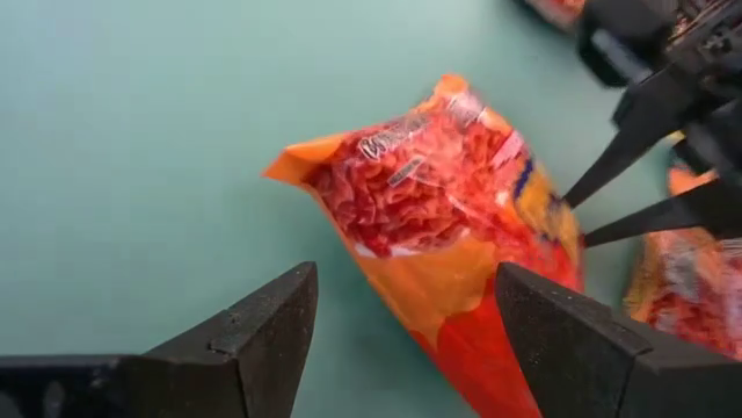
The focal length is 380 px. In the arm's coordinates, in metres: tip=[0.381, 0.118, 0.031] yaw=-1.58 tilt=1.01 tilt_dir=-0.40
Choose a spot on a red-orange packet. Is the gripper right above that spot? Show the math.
Red-orange packet: pixel (441, 221)
Where the gripper would land: (401, 282)
Gap right in the picture: about 0.008 m
Gap up in the picture: about 0.018 m
Picture right, in the arm's axes = (cos(yaw), sin(yaw)) = (cos(-1.58), sin(-1.58)) = (-0.009, -1.000)
Picture up, in the arm's axes = (-sin(yaw), cos(yaw)) = (1.000, -0.009)
Move = gap right * picture right + gap up * picture up = 0.008 * (-0.009, -1.000) + 0.018 * (1.000, -0.009) = (0.018, -0.008) m
Target = tip + move = (0.381, 0.118) + (0.018, -0.008) = (0.399, 0.110) m
Length of the move = sqrt(0.018^2 + (-0.008)^2) = 0.01970 m
Lined up (within 0.02 m)? 0.01970 < 0.02, so yes
